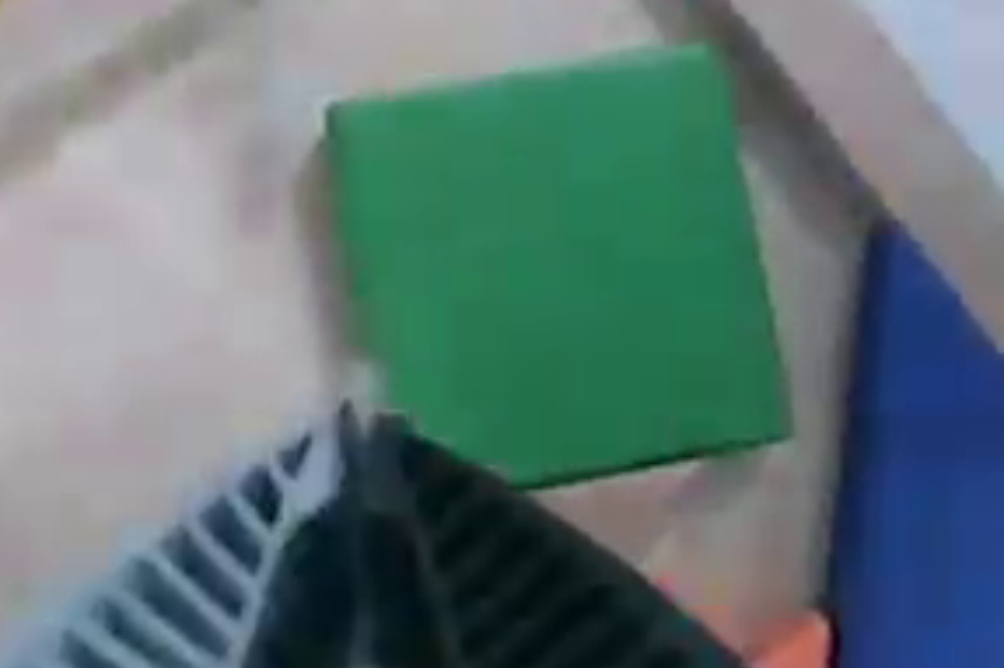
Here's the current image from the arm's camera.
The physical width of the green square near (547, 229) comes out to 0.035 metres.
